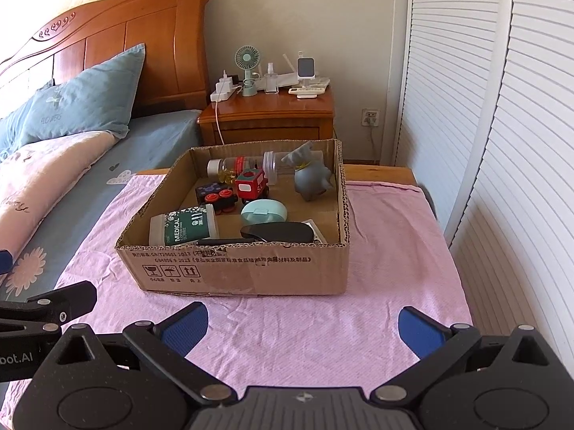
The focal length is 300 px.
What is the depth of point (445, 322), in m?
0.278
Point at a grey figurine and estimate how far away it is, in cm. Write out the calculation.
Pixel: (313, 176)
Endpoints: (294, 149), (321, 194)
Size in the image = √((321 − 294)² + (194 − 149)²) = 52 px
Real size ≈ 6.9 cm
Distance from the camera = focal length × real size ÷ size in the image = 300 × 6.9 ÷ 52 = 39.8 cm
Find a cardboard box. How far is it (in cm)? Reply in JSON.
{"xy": [270, 269], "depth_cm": 28.2}
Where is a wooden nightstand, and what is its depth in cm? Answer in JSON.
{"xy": [264, 116], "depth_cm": 91.4}
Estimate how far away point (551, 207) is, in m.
0.327
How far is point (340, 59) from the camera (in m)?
1.106
